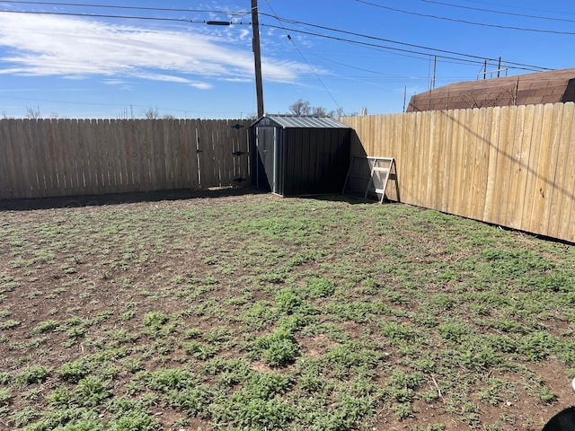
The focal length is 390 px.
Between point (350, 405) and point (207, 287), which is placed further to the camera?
point (207, 287)

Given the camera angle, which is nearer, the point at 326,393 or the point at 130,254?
the point at 326,393

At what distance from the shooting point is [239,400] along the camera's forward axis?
233cm

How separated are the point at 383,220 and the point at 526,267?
2438 millimetres

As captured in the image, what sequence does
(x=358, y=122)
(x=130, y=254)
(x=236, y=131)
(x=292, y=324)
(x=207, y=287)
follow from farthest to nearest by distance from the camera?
(x=236, y=131), (x=358, y=122), (x=130, y=254), (x=207, y=287), (x=292, y=324)

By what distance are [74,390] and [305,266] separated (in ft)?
8.77

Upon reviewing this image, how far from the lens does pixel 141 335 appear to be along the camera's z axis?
3076mm

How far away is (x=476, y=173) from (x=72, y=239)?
6.18m

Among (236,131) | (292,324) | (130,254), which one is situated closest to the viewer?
(292,324)

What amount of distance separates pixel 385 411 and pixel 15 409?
214 centimetres

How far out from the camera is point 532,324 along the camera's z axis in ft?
10.7

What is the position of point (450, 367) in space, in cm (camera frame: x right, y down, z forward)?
(111, 104, 269)

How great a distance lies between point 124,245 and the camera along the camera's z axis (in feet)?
17.4

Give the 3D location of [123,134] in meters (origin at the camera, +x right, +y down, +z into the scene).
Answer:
(-3.98, -1.97, 9.55)

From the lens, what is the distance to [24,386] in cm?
247

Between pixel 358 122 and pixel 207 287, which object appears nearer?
pixel 207 287

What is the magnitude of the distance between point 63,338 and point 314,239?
131 inches

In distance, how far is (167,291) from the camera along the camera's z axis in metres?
3.88

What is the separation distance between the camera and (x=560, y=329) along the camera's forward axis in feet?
10.4

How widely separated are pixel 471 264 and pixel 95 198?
7775 millimetres

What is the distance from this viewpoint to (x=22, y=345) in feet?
9.63

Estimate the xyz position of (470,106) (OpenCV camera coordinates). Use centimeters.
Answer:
(660, -394, 1423)

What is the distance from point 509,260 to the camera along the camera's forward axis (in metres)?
4.59
